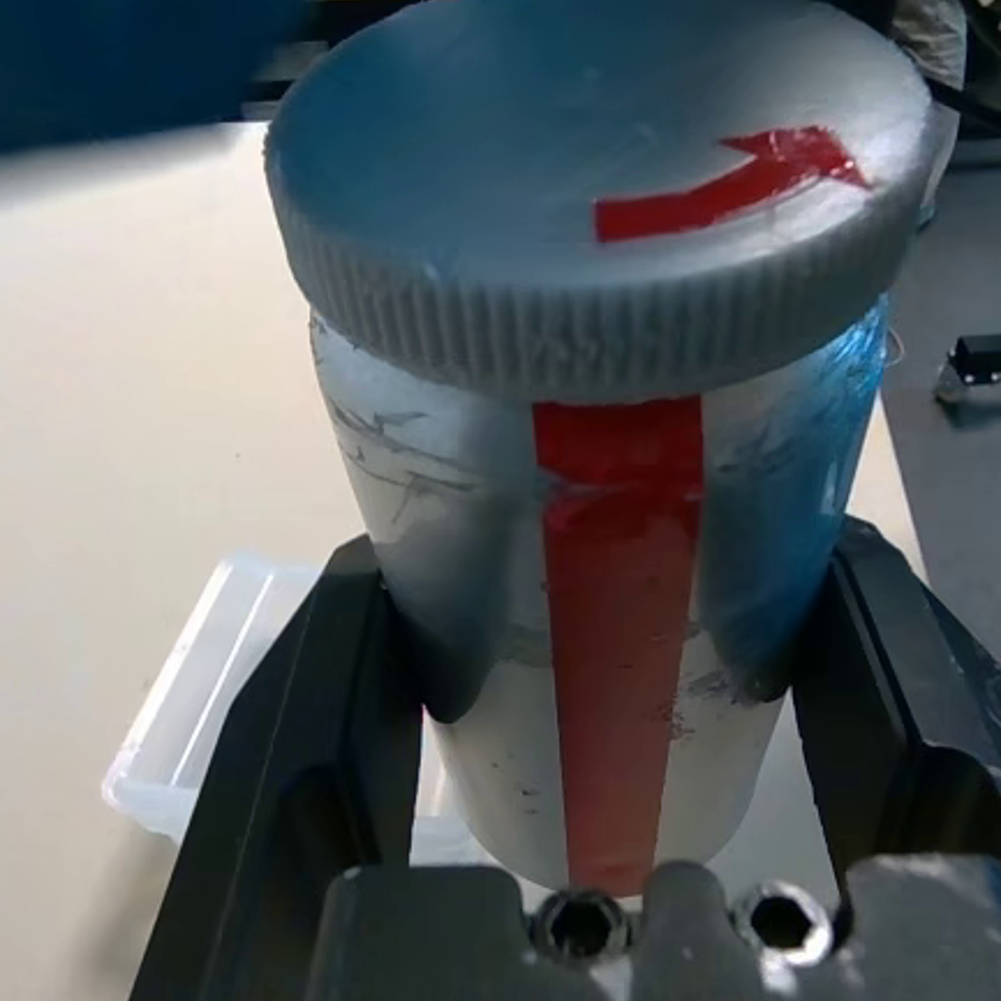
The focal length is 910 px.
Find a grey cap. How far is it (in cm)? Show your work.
Position in the image: (616, 183)
Edge pixels: (272, 198), (926, 174)
Size in the image = sqrt((926 - 272)^2 + (198 - 174)^2) = 654 px
Real size ≈ 4.7 cm
Depth = focal length * real size / size in the image = 910 * 4.7 / 654 = 6.5 cm
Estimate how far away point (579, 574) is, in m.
0.077
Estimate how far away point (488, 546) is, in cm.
7.7
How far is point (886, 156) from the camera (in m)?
0.063
